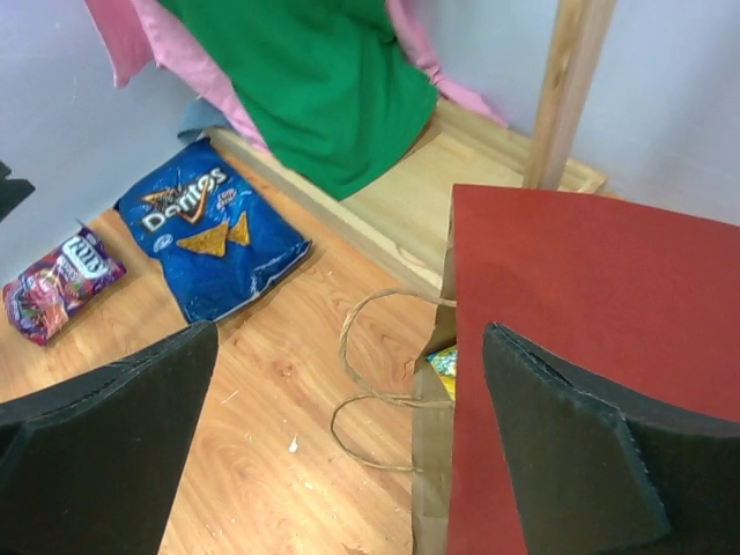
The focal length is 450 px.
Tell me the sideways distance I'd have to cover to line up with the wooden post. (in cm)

13.9 centimeters right.

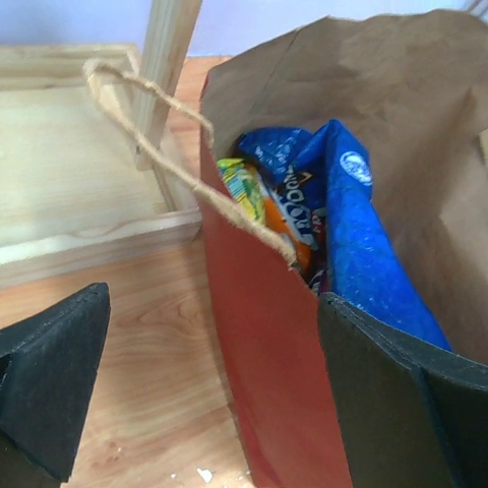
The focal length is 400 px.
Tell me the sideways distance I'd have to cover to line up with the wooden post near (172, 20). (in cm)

3.4 centimeters left.

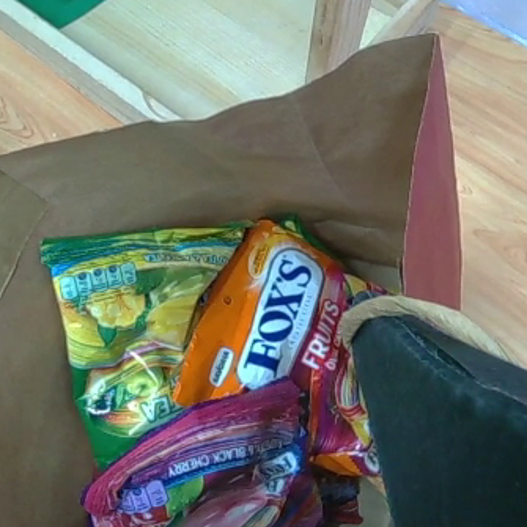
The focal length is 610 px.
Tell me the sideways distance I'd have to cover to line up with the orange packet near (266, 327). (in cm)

4.8 centimeters right.

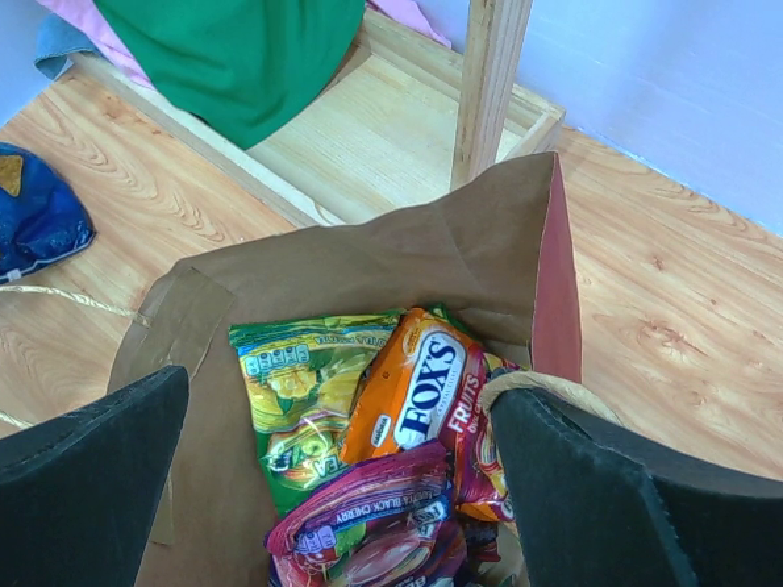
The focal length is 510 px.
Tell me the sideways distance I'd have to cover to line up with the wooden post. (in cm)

8.6 centimeters right.

